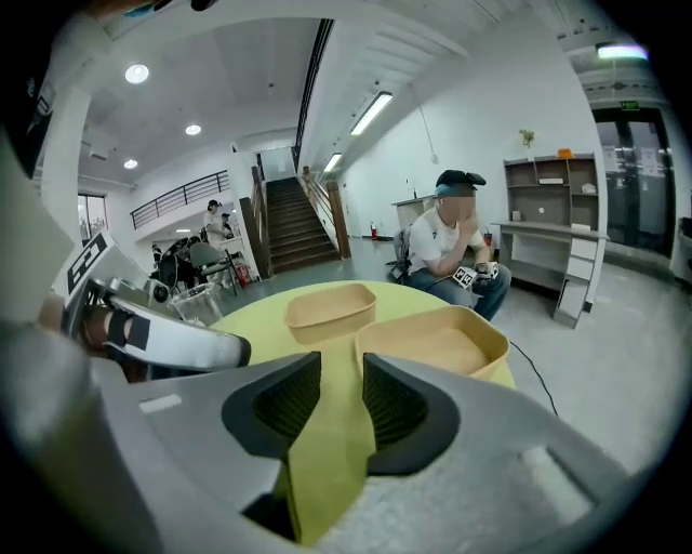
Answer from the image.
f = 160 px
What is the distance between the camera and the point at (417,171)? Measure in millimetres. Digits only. 2153
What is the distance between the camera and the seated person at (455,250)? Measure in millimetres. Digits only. 733
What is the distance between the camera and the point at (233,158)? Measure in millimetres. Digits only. 1982
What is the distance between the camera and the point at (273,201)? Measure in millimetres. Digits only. 4168
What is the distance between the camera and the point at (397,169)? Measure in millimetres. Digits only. 2549
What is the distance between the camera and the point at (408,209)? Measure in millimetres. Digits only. 2074
